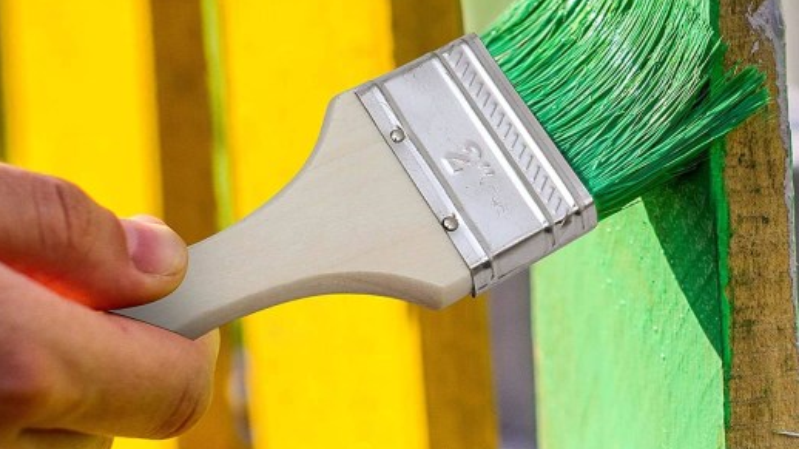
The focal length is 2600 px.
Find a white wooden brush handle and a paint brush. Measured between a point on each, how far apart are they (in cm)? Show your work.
White wooden brush handle: pixel (323, 238), depth ≈ 57.4 cm
Paint brush: pixel (489, 145), depth ≈ 57.9 cm
Offset in the image plane ≈ 4.2 cm
Depth offset = 57.9 − 57.4 = 0.5 cm
Total distance = √(offset in the image plane² + depth offset²) = √(4.2² + 0.5²) = 4.2 cm
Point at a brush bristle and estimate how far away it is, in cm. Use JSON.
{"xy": [617, 60], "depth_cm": 58.9}
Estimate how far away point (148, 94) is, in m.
0.693
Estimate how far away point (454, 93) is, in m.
0.587
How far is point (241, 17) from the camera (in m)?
0.680
